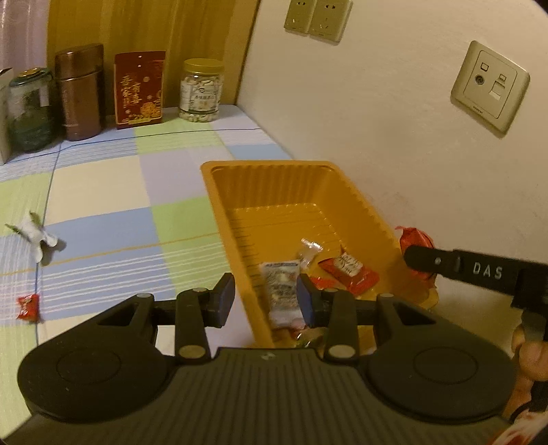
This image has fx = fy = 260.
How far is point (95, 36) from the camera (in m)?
0.348
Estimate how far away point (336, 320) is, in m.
0.077
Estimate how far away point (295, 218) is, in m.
0.376
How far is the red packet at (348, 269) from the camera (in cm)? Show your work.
Physical size: about 3.4 cm
Endpoints: (340, 282), (357, 259)
Size in the image = sqrt((357 - 340)^2 + (282 - 259)^2) = 29 px
Distance from the camera = focal length * physical size / size in the image = 260 * 3.4 / 29 = 30.5 cm
